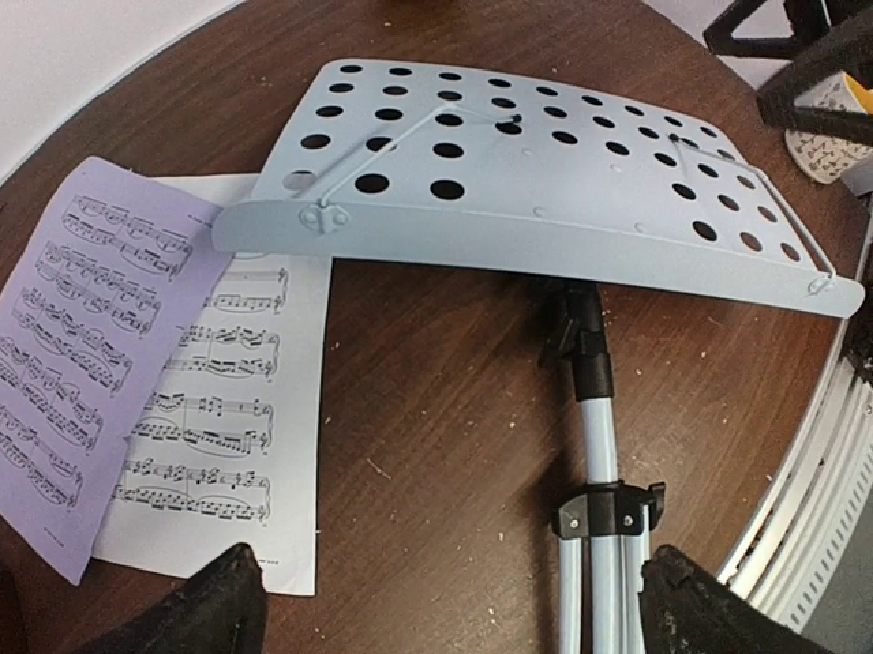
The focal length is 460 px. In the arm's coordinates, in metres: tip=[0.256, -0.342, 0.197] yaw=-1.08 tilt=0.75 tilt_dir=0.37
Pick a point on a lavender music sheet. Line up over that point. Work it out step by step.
Lavender music sheet: at (119, 266)
Spot straight below the gripper: (418, 520)
Error right in the picture ≈ -0.238 m
Error up in the picture ≈ 0.163 m
Picture right, in the arm's axes = (cos(yaw), sin(yaw)) = (cos(-1.08), sin(-1.08)) = (0.471, -0.882)
Picture up, in the arm's axes = (-sin(yaw), cos(yaw)) = (0.882, 0.471)
Move = error right × picture right + error up × picture up = -0.238 × (0.471, -0.882) + 0.163 × (0.882, 0.471) = (0.032, 0.287) m
New position = tip + move = (0.256, -0.342) + (0.032, 0.287) = (0.288, -0.055) m
Length of the move = √(0.032² + 0.287²) = 0.289 m
Lined up already (within 0.02 m)? 0.289 ≥ 0.02, so no
